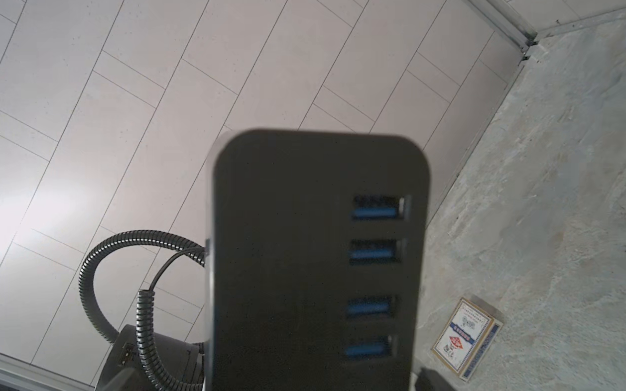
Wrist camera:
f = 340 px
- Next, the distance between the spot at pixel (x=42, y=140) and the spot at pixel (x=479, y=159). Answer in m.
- That's roughly 0.784 m.
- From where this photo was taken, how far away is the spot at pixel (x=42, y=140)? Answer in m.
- Approximately 0.532 m.
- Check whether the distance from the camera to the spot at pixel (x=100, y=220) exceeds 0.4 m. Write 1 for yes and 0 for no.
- 1
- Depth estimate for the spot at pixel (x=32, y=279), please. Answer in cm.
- About 57.1 cm from the camera.
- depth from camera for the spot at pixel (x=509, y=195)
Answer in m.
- It's roughly 0.567 m from the lens.
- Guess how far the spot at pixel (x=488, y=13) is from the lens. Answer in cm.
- Looks like 67.5 cm.
